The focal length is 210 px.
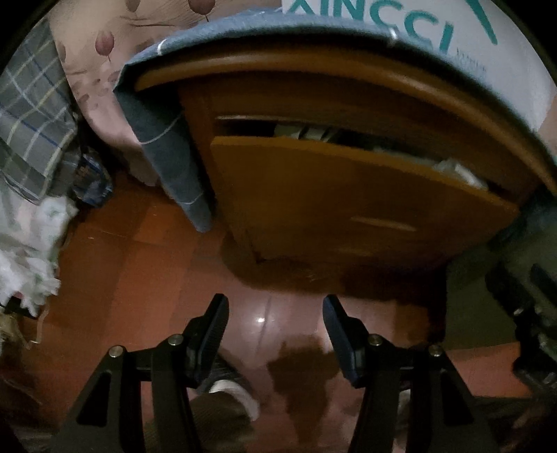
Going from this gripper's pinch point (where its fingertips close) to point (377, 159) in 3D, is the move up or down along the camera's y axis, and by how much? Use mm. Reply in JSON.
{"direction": "up", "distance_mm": 113}

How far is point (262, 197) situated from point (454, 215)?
0.887ft

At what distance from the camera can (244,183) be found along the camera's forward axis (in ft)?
0.821

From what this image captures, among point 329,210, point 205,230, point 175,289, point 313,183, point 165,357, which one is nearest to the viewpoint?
point 165,357

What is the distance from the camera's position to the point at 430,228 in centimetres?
26.4

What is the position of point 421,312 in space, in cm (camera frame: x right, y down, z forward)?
(39.8, 19.7, 45.9)

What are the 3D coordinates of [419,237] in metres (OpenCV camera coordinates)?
(0.238, -0.005, 0.296)

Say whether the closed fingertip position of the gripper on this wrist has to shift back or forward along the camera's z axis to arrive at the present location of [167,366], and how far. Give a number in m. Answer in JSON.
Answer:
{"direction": "back", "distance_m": 0.073}

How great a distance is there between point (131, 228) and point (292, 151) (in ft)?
2.133

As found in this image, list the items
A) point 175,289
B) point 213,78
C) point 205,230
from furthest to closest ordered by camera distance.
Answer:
point 175,289
point 205,230
point 213,78

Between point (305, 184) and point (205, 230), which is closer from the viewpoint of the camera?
point (305, 184)

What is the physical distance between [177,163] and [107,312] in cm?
59.4

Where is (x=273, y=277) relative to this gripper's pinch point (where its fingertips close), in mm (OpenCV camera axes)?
(-4, 59, 397)

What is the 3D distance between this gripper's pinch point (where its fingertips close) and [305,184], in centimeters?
14.7

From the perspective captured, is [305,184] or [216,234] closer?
[305,184]

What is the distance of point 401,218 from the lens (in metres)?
0.257

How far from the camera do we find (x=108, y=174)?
2.060 ft

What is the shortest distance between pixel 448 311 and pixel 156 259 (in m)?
0.775

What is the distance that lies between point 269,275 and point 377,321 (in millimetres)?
302

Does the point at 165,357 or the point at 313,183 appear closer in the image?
the point at 165,357

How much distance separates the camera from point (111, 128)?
397mm

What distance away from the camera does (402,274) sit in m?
0.503

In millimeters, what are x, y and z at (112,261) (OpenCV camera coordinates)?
(-538, 71, 557)

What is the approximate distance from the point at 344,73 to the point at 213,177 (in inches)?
7.28

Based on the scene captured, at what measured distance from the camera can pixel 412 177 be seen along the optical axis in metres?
0.183

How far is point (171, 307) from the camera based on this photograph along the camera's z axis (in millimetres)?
503

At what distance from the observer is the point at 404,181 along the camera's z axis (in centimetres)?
19.2
